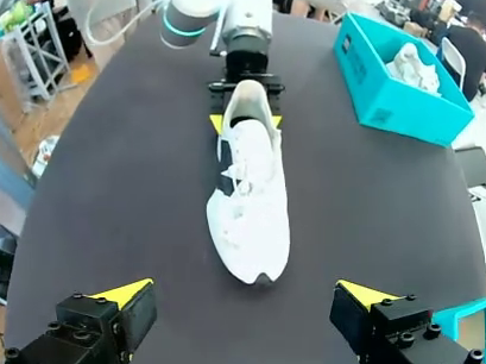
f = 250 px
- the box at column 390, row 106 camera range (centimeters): 43.7
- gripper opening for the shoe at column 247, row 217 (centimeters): 9.1
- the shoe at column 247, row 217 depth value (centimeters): 30.2
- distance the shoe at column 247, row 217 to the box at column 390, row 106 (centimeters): 39.0
